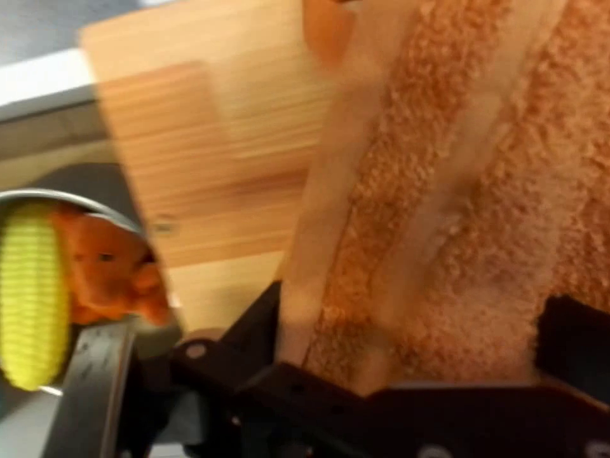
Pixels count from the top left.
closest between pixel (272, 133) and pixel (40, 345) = pixel (272, 133)
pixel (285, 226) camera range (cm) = 15
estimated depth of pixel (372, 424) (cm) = 8
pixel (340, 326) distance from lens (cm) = 12
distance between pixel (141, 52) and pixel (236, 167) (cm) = 4
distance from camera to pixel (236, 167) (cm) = 15
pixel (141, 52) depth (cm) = 14
